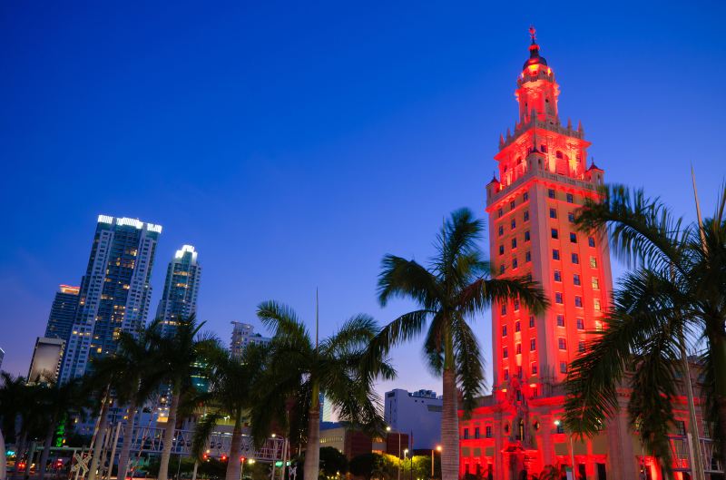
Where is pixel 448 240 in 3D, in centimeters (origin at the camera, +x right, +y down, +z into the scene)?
(289, 0, 1998)

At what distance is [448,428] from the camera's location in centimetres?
1773

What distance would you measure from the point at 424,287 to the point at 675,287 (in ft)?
26.9

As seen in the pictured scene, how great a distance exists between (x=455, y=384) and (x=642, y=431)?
7035 millimetres

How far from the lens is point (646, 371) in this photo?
12289mm

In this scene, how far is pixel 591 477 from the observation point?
6938cm

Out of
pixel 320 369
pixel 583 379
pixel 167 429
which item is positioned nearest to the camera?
pixel 583 379

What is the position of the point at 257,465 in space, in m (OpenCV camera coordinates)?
(-13.08, 27.84, 73.25)

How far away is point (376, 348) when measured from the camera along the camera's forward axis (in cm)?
1923

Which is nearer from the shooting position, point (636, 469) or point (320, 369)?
point (320, 369)

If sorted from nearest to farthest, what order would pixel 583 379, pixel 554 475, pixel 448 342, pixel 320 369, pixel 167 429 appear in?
pixel 583 379, pixel 448 342, pixel 320 369, pixel 167 429, pixel 554 475

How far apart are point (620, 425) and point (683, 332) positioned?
204 ft

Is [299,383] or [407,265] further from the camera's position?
[299,383]

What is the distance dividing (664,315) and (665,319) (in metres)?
0.26

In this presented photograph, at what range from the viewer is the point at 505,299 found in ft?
64.5

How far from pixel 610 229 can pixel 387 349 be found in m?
8.67

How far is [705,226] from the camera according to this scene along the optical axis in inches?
514

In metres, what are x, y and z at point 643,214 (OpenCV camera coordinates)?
(6.03, -0.55, 12.72)

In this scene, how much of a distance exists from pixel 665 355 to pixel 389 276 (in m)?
8.89

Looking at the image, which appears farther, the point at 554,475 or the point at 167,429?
the point at 554,475

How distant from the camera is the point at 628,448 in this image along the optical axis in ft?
220

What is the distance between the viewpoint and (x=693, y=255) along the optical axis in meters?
12.8

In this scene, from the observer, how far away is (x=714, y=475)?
164 ft
